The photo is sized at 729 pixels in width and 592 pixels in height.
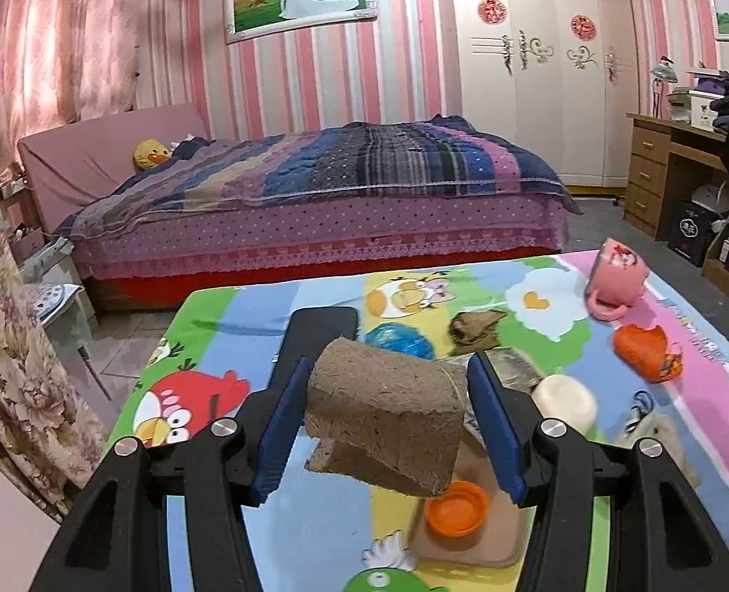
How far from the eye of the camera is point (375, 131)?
6.267ft

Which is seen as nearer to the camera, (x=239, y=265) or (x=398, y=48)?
(x=239, y=265)

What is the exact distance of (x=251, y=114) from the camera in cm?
269.7

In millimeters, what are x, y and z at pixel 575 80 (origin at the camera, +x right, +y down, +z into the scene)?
(1536, -1577, 1861)

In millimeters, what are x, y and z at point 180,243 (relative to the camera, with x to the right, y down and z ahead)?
(-685, -185, 1159)

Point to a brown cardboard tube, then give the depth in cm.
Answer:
(387, 417), 10.7 cm

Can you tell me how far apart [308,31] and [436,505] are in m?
3.19

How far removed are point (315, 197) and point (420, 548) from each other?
102.3 cm

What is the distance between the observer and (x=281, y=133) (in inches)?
109.84

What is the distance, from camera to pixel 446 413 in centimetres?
10.5

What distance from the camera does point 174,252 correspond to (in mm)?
1178

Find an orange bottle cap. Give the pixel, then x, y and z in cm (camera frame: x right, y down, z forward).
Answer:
[455,508], at (5.7, 14.2, 19.5)

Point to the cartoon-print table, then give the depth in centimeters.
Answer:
(296, 525), 20.6 centimeters

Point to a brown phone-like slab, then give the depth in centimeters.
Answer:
(477, 547), 17.2 centimeters

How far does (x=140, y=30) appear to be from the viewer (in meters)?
1.67

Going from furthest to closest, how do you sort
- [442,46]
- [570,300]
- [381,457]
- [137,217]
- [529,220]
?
[442,46] > [137,217] > [529,220] > [570,300] > [381,457]

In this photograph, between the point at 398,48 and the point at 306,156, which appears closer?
the point at 306,156

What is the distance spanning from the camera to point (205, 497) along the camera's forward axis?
52 millimetres

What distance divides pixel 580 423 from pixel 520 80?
2.52 metres

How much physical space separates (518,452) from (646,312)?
0.41 metres

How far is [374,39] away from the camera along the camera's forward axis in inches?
91.77
